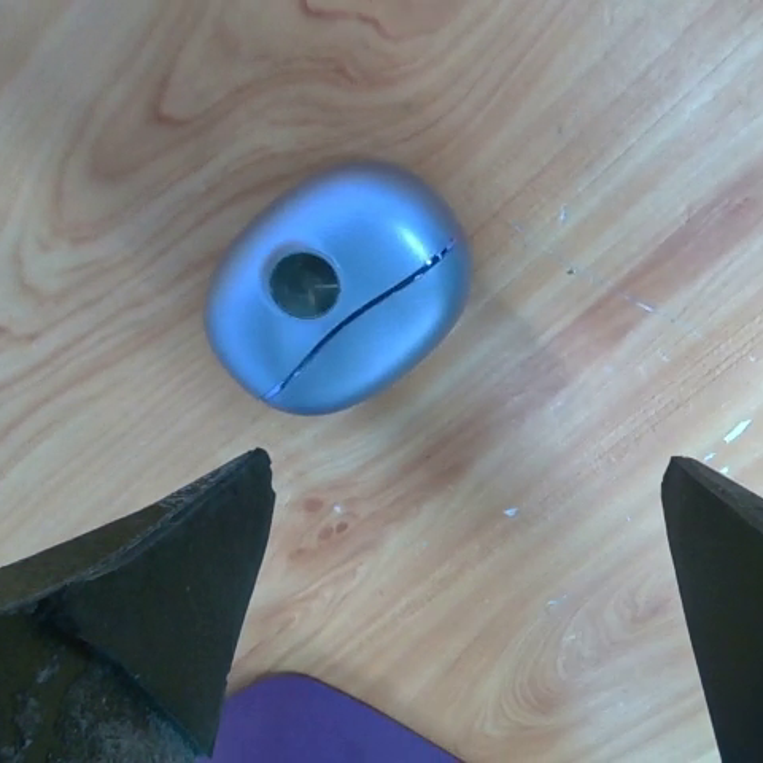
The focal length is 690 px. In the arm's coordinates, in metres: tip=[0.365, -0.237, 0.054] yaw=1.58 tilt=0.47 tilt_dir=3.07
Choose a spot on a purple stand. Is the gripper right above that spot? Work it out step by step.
Purple stand: at (294, 722)
Going straight down, the gripper lands at: (461, 389)
Offset right in the picture ≈ -0.053 m
Offset up in the picture ≈ -0.111 m
Picture right, in the arm's axes = (cos(yaw), sin(yaw)) = (cos(1.58), sin(1.58)) = (-0.009, 1.000)
Picture up, in the arm's axes = (-sin(yaw), cos(yaw)) = (-1.000, -0.009)
Move = offset right · picture right + offset up · picture up = -0.053 · (-0.009, 1.000) + (-0.111) · (-1.000, -0.009) = (0.111, -0.052) m
New position = tip + move = (0.365, -0.237) + (0.111, -0.052) = (0.476, -0.289) m
Length of the move = √(0.111² + (-0.052)²) = 0.123 m
Lined up (within 0.02 m)? 0.123 ≥ 0.02, so no
